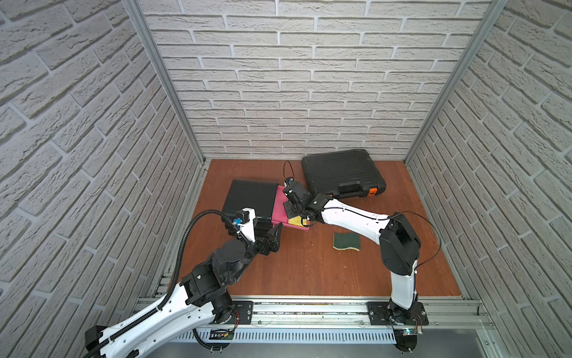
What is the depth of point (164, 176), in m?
0.924
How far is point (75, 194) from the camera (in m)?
0.541
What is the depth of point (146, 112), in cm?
80.2
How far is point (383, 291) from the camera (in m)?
0.813
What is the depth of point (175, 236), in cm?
98.8
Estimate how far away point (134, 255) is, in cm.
75.2
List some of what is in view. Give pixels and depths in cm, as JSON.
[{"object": "black plastic tool case", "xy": [348, 173], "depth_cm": 107.6}]
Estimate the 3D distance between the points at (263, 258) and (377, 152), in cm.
84.6
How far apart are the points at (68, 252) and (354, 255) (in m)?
0.888
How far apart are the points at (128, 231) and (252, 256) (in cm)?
45.9
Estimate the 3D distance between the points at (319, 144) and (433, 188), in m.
0.607
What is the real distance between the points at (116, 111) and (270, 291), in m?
0.785
